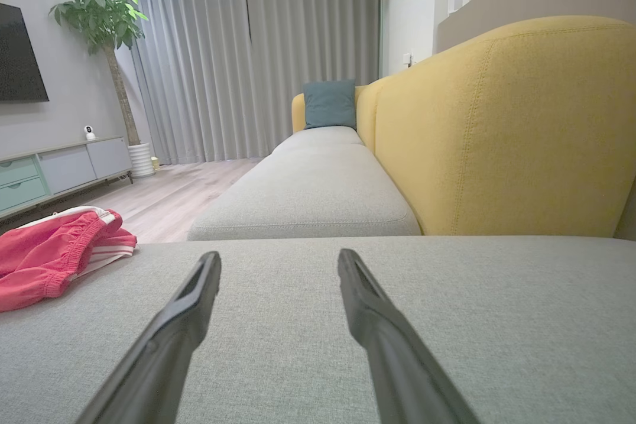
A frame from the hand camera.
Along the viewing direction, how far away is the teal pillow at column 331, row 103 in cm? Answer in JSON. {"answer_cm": 257.6}
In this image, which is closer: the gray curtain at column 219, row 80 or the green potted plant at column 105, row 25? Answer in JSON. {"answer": "green potted plant"}
